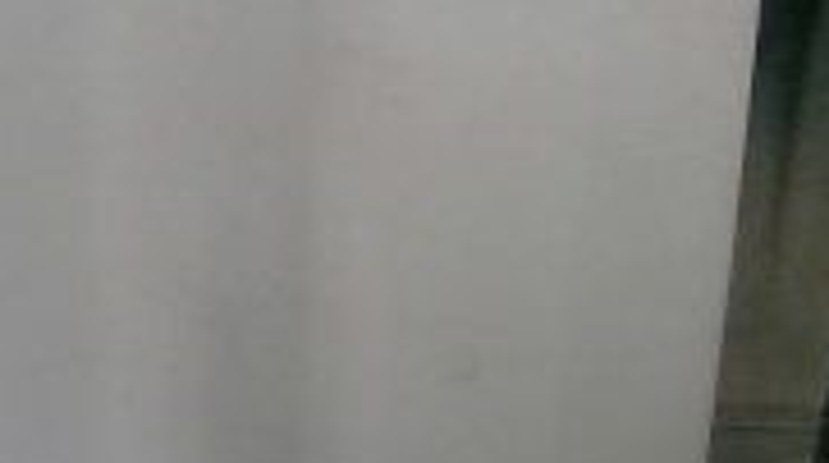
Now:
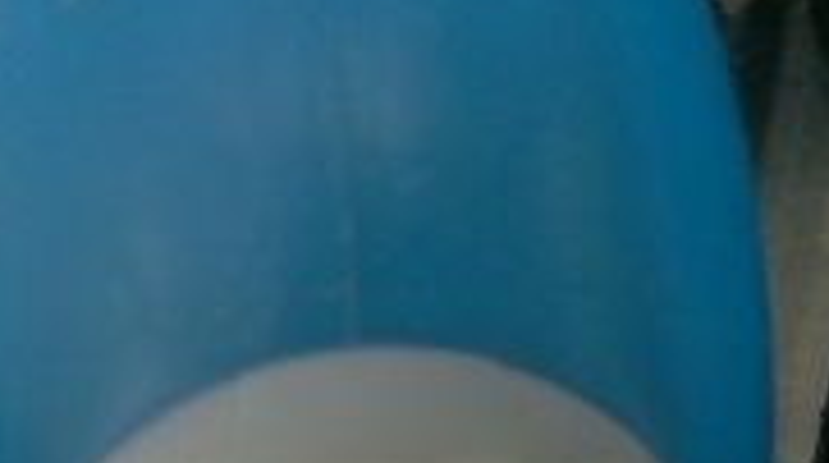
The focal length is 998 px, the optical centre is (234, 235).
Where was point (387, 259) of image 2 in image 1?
out of view
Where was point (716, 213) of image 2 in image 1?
moved
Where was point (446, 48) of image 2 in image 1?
out of view
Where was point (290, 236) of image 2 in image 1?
out of view
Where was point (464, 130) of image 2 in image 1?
out of view
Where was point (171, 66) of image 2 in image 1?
out of view
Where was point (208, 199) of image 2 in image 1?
out of view
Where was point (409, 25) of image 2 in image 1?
out of view
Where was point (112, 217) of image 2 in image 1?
out of view
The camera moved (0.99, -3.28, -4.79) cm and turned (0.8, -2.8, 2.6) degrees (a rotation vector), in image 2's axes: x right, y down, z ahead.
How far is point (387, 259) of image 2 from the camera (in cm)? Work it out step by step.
Match in image 1: out of view, so can't triangulate
Estimated depth ≈ 7.2 cm
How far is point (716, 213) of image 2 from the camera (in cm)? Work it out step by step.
Match in image 1: it moved, so can't triangulate
Estimated depth ≈ 7.5 cm
